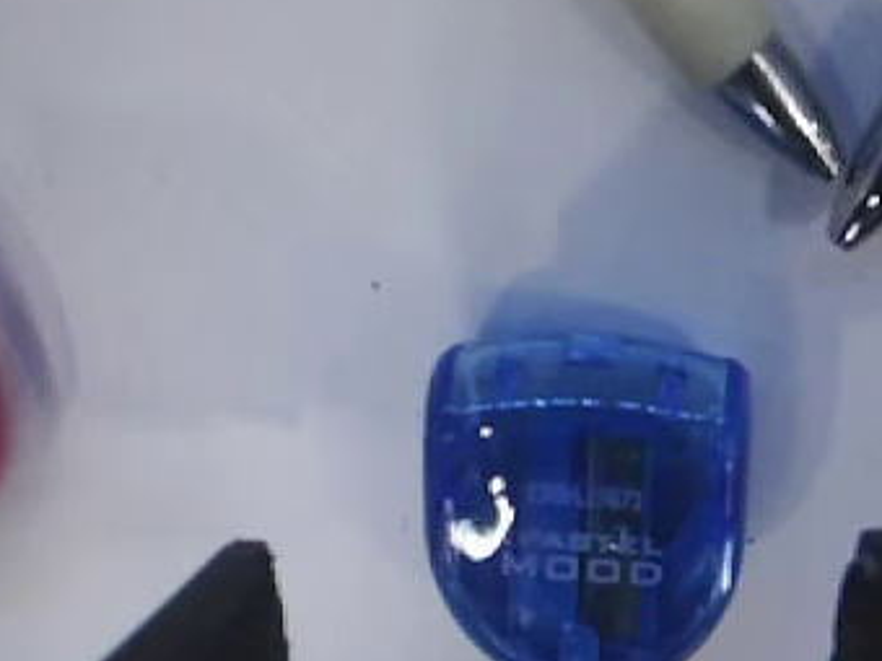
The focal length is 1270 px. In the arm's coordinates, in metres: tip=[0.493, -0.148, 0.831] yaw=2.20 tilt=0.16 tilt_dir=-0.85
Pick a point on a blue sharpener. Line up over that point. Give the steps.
Blue sharpener: at (587, 509)
Going straight down, the gripper lands at: (575, 464)
Error right in the image ≈ 0.001 m
Error up in the image ≈ -0.005 m
Image right, in the arm's axes = (cos(yaw), sin(yaw)) = (cos(2.20), sin(2.20)) = (-0.589, 0.808)
Image up, in the arm's axes = (-sin(yaw), cos(yaw)) = (-0.808, -0.589)
Move = error right × image right + error up × image up = 0.001 × (-0.589, 0.808) + (-0.005) × (-0.808, -0.589) = (0.003, 0.004) m
Target = tip + move = (0.493, -0.148) + (0.003, 0.004) = (0.496, -0.144) m
Distance to move = √(0.003² + 0.004²) = 0.005 m
Lined up before the move (within 0.02 m)? 0.005 < 0.02, so yes
